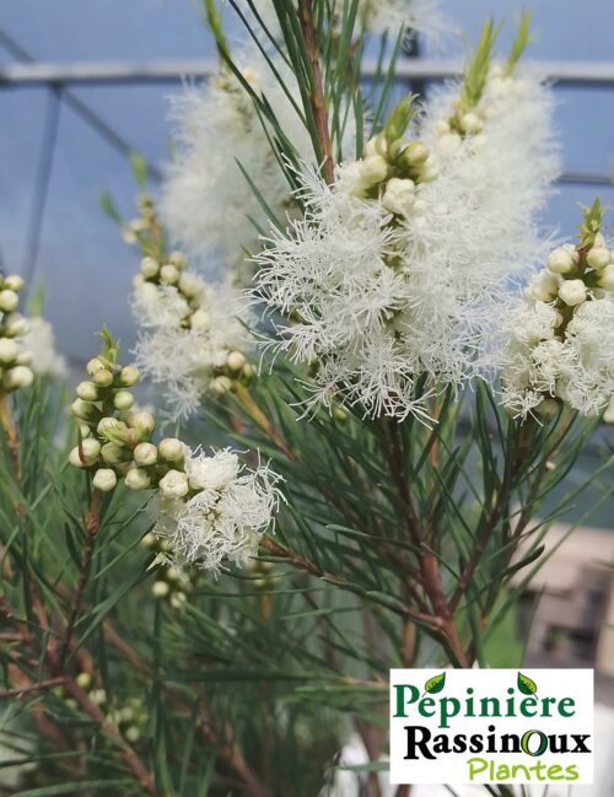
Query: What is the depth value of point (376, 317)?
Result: It's roughly 11.8 cm from the lens.
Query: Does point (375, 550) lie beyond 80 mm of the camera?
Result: yes
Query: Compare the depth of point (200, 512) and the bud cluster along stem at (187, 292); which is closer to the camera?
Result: That would be point (200, 512).
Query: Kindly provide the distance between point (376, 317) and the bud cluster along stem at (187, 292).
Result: Best guess: 5.2 cm.
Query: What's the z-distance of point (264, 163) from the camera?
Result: It's roughly 16.6 cm from the lens.
